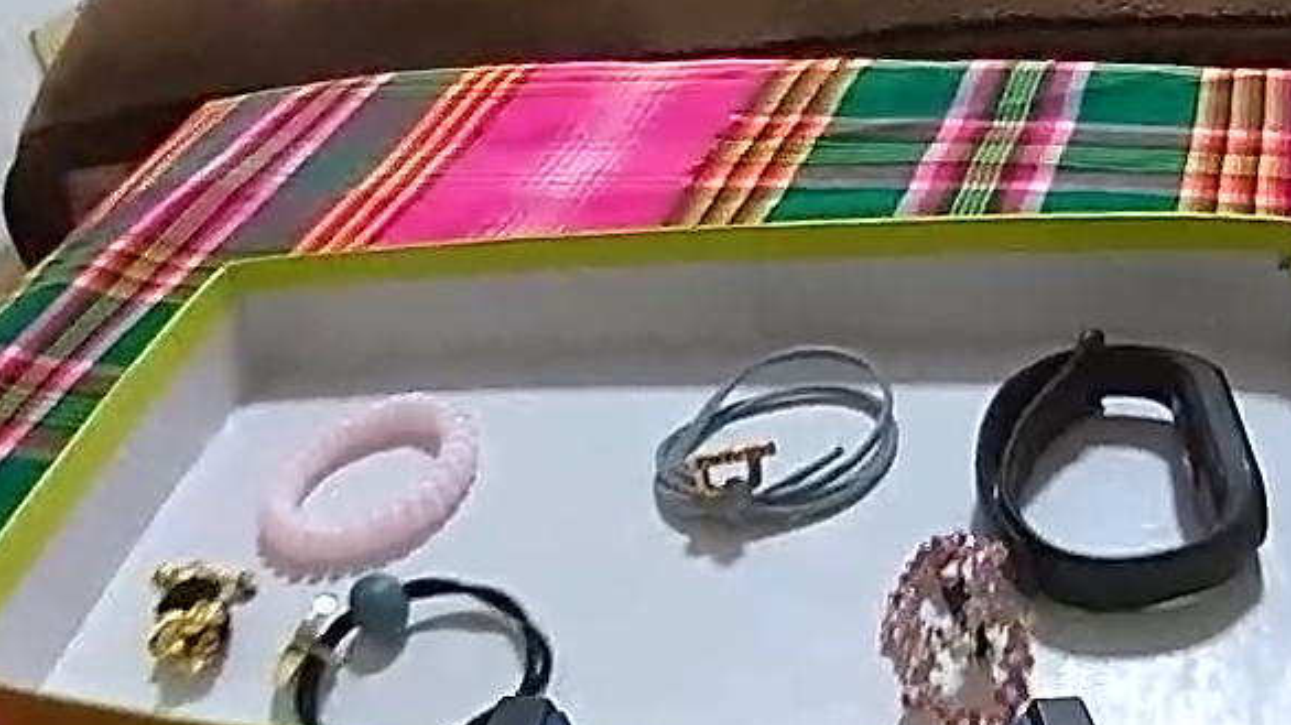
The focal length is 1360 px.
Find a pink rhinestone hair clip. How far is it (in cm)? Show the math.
Location: (955, 635)
Opposite edges: (916, 715), (1008, 567)
Apparent span = √((1008 − 916)² + (715 − 567)²) = 174 px
Physical span ≈ 3.1 cm
Distance = focal length × physical span / apparent span = 1360 × 3.1 / 174 = 24.2 cm
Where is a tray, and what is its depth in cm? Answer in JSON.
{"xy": [734, 706], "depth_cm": 24.4}
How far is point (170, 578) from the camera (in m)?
0.273
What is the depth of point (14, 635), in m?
0.266
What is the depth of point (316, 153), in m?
0.475
